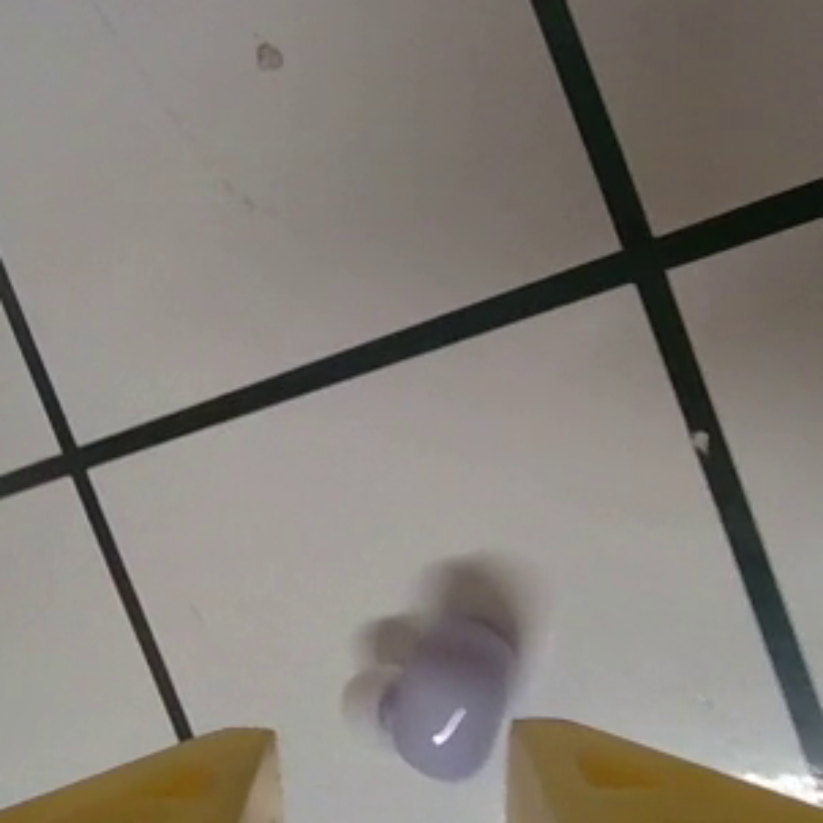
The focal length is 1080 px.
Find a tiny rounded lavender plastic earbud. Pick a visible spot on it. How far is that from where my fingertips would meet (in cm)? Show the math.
Where the fingertips would meet: at (393, 779), depth ~ 9.3 cm
Tiny rounded lavender plastic earbud: at (445, 704), depth ~ 14.0 cm
Forward = object depth - fingertip depth = 14.0 - 9.3 = 4.7 cm
Right of the fingertips ~ 0.8 cm
Down from the fingertips ~ 0.7 cm
Total distance = sqrt(forward**2 + right**2 + down**2) = sqrt(4.7**2 + 0.8**2 + 0.7**2) = 4.8 cm
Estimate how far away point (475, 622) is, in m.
0.15
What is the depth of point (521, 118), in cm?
12.6
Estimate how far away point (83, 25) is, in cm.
15.4
